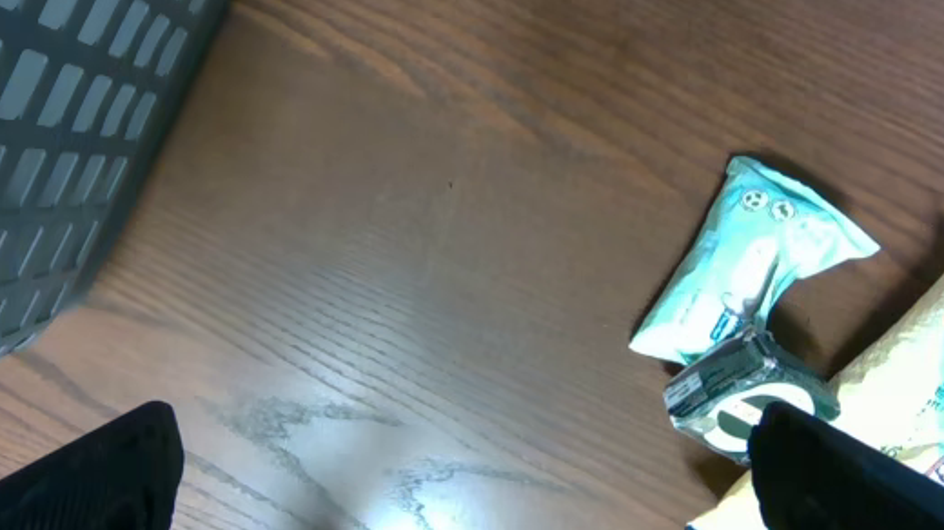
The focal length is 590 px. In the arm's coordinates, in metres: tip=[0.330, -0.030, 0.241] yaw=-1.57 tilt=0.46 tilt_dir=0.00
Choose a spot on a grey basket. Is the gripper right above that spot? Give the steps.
Grey basket: at (49, 0)
Going straight down, the gripper lands at: (457, 291)
Offset right in the picture ≈ -0.134 m
Offset up in the picture ≈ 0.108 m
Picture right, in the arm's axes = (cos(yaw), sin(yaw)) = (cos(-1.57), sin(-1.57)) = (0.001, -1.000)
Picture up, in the arm's axes = (-sin(yaw), cos(yaw)) = (1.000, 0.001)
Move = offset right × picture right + offset up × picture up = -0.134 × (0.001, -1.000) + 0.108 × (1.000, 0.001) = (0.108, 0.134) m
Target = tip + move = (0.330, -0.030) + (0.108, 0.134) = (0.438, 0.104) m
Distance to move = √(0.108² + 0.134²) = 0.172 m
Lined up (within 0.02 m)? 0.172 ≥ 0.02, so no
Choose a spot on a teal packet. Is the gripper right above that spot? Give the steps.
Teal packet: at (776, 236)
Going straight down, the gripper lands at: (457, 291)
Offset right in the picture ≈ 0.168 m
Offset up in the picture ≈ 0.033 m
Picture right, in the arm's axes = (cos(yaw), sin(yaw)) = (cos(-1.57), sin(-1.57)) = (0.001, -1.000)
Picture up, in the arm's axes = (-sin(yaw), cos(yaw)) = (1.000, 0.001)
Move = offset right × picture right + offset up × picture up = 0.168 × (0.001, -1.000) + 0.033 × (1.000, 0.001) = (0.033, -0.168) m
Target = tip + move = (0.330, -0.030) + (0.033, -0.168) = (0.363, -0.198) m
Distance to move = √(0.033² + (-0.168)²) = 0.171 m
Lined up (within 0.02 m)? 0.171 ≥ 0.02, so no
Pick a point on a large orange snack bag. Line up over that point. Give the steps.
Large orange snack bag: at (934, 389)
Going straight down, the gripper lands at: (457, 291)
Offset right in the picture ≈ 0.237 m
Offset up in the picture ≈ -0.042 m
Picture right, in the arm's axes = (cos(yaw), sin(yaw)) = (cos(-1.57), sin(-1.57)) = (0.001, -1.000)
Picture up, in the arm's axes = (-sin(yaw), cos(yaw)) = (1.000, 0.001)
Move = offset right × picture right + offset up × picture up = 0.237 × (0.001, -1.000) + (-0.042) × (1.000, 0.001) = (-0.042, -0.237) m
Target = tip + move = (0.330, -0.030) + (-0.042, -0.237) = (0.288, -0.267) m
Distance to move = √((-0.042)² + (-0.237)²) = 0.241 m
Lined up to begin with (within 0.02 m)? 0.241 ≥ 0.02, so no
